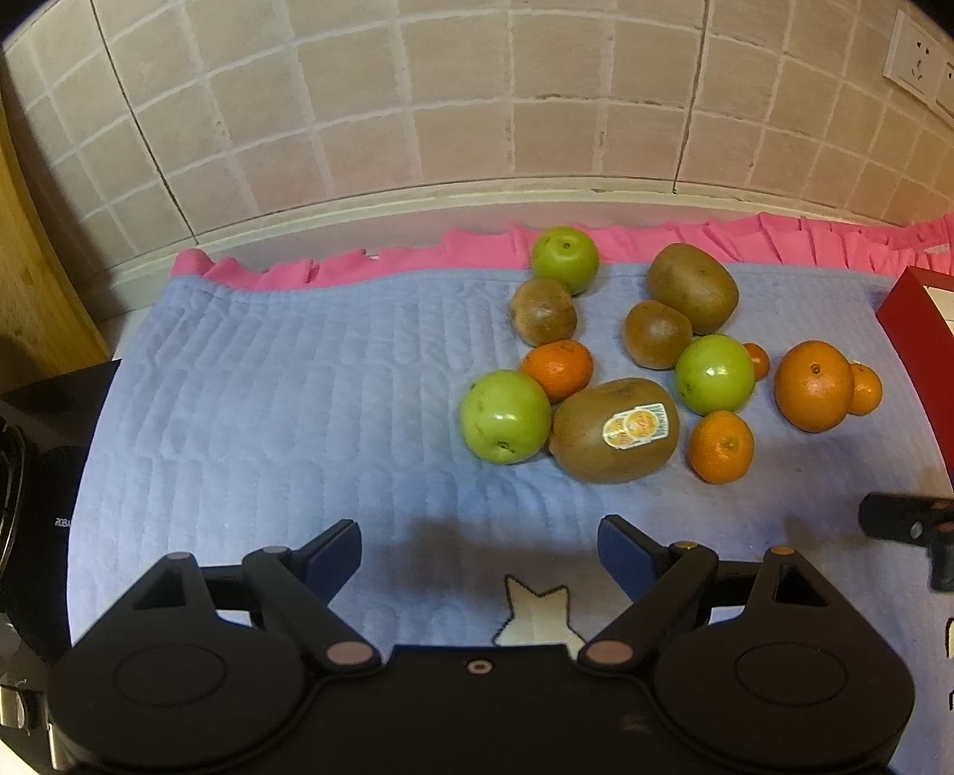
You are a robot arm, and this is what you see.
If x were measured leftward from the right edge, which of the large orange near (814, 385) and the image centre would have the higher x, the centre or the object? the centre
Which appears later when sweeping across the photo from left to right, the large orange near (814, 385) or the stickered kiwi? the large orange
